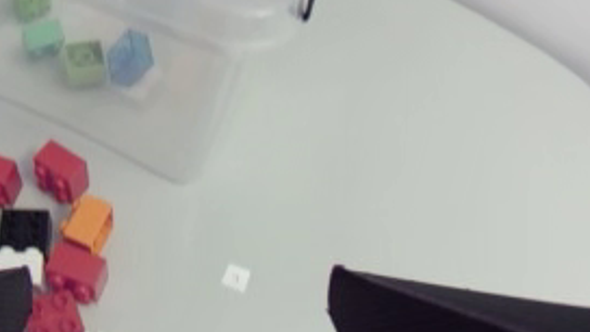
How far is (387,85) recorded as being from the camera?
18.31 inches

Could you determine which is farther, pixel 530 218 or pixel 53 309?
pixel 530 218

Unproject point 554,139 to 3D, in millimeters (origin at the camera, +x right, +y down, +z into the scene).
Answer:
(297, -27, 505)

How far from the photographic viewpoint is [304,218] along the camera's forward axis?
357 mm

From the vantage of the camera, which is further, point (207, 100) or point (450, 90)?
point (450, 90)

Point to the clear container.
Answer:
[228, 70]

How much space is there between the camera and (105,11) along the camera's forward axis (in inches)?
8.51

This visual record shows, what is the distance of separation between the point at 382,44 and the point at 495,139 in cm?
15.1

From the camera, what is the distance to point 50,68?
0.276 metres

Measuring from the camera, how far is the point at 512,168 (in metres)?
0.457

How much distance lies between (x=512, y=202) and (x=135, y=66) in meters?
0.354

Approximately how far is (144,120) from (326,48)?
234 millimetres

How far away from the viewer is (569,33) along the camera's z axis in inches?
23.34

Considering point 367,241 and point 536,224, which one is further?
point 536,224

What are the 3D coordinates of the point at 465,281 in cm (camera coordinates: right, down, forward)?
(13.8, 8.9, 36.9)

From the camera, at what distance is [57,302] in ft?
0.824

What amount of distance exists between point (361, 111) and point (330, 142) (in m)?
0.051

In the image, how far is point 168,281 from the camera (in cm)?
30.1
